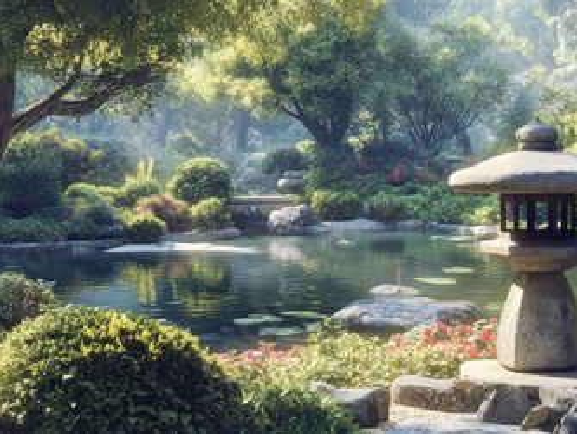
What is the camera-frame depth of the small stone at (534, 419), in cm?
835.9
